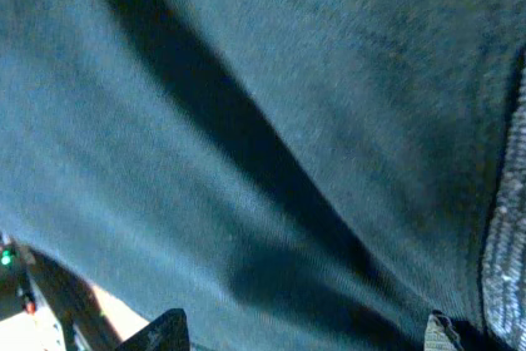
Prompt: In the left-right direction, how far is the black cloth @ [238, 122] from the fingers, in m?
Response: 0.02 metres to the left

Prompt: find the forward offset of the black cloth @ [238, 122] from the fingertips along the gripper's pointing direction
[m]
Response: 0.05 metres

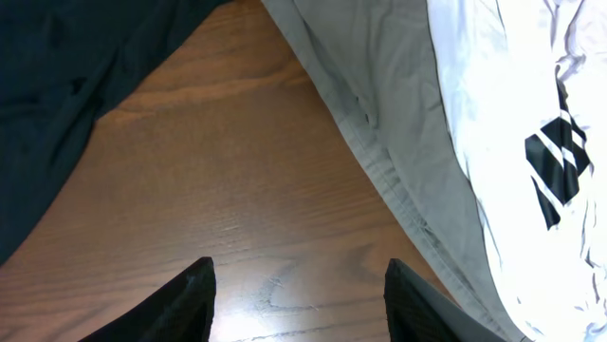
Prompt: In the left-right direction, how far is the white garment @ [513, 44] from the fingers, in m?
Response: 0.22 metres to the right

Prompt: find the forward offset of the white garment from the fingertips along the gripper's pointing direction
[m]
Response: 0.27 metres

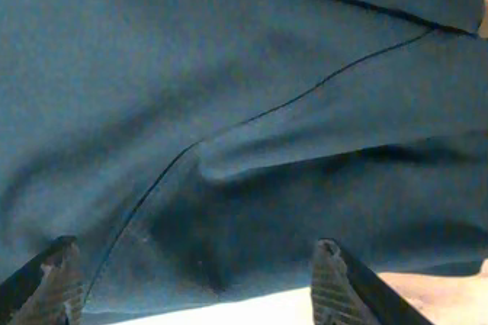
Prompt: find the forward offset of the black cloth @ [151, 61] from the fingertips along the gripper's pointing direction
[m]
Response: 0.09 metres

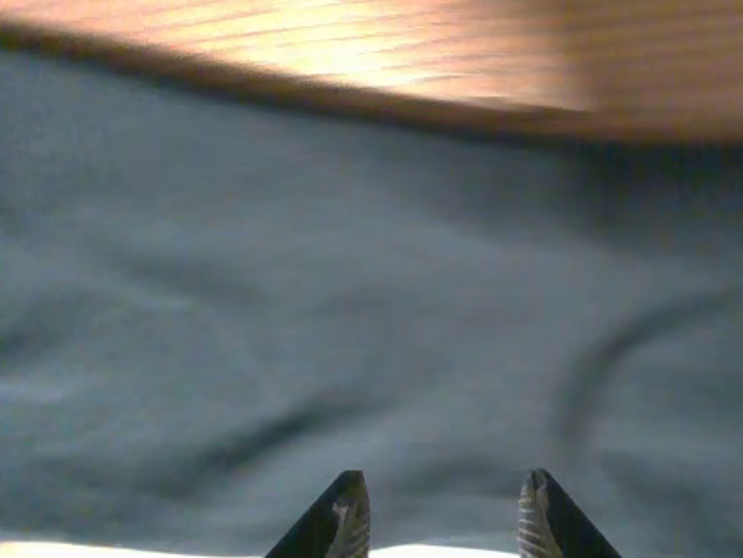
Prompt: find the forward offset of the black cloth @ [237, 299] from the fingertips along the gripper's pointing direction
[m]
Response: 0.08 metres

